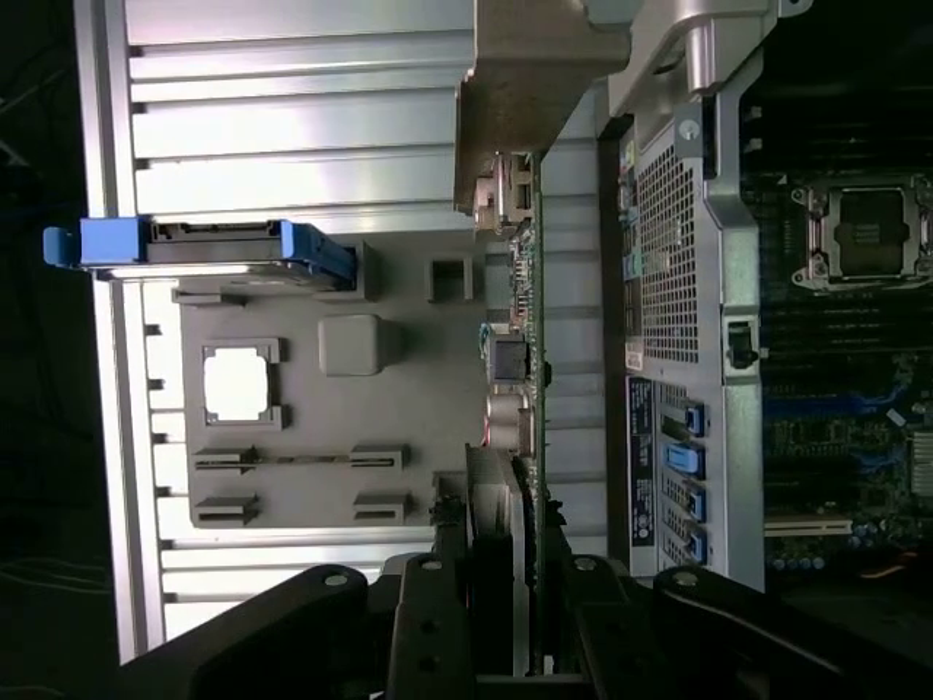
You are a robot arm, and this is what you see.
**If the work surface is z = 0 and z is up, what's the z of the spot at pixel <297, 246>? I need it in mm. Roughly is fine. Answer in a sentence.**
It's 158 millimeters up.

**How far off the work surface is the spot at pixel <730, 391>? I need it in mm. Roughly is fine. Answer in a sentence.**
It's 155 millimeters up.

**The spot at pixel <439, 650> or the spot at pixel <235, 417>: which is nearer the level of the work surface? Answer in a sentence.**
It's the spot at pixel <235, 417>.

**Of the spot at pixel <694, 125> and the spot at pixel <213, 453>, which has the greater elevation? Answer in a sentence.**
It's the spot at pixel <694, 125>.

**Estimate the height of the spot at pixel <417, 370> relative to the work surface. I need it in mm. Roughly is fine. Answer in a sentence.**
Its height is 0 millimeters.

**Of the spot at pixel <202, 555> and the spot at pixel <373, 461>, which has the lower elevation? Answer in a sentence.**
It's the spot at pixel <202, 555>.

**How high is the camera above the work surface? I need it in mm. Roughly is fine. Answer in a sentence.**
The camera is at 405 millimeters.

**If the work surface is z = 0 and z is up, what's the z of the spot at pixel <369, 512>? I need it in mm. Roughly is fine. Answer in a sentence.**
Its height is 16 millimeters.

